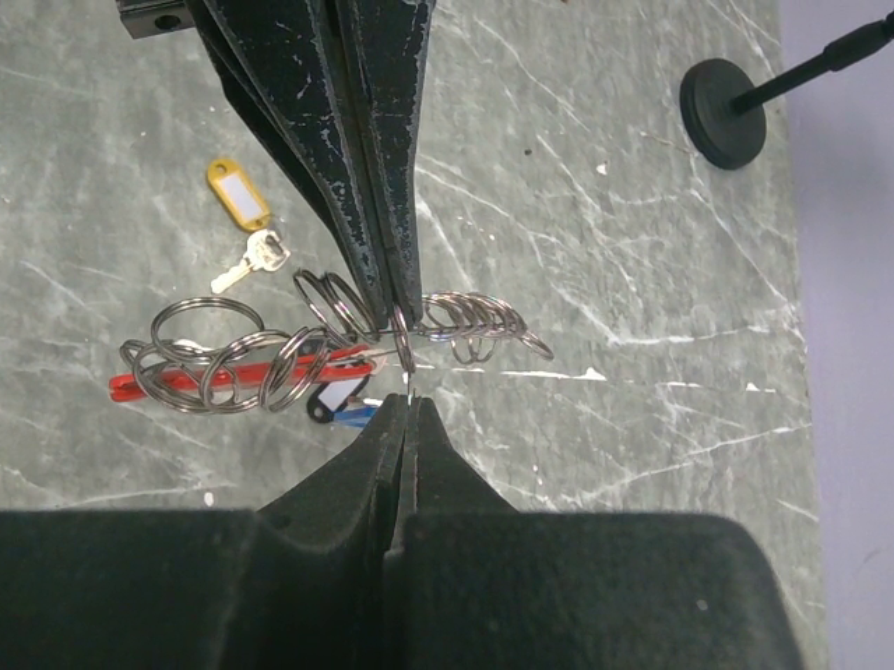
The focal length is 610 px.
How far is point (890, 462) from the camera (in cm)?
54.7
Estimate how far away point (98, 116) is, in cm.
34.2
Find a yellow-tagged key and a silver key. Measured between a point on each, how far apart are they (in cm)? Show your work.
Yellow-tagged key: pixel (229, 182), depth ≈ 36.7 cm
Silver key: pixel (266, 254), depth ≈ 37.3 cm
Gap in the image plane ≈ 4.8 cm
Depth gap = 37.3 - 36.7 = 0.6 cm
Straight-line distance = √(gap in the image plane² + depth gap²) = √(4.8² + 0.6²) = 4.8 cm
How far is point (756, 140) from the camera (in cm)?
60.0
